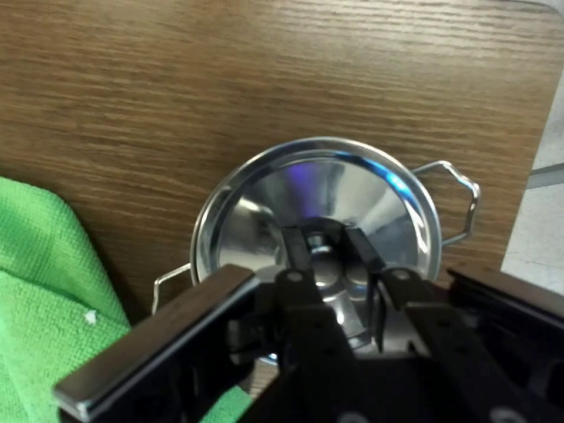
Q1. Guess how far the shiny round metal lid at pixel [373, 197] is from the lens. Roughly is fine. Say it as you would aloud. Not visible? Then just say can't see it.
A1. one hundred eighty-seven millimetres

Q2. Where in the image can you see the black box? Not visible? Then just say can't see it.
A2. can't see it

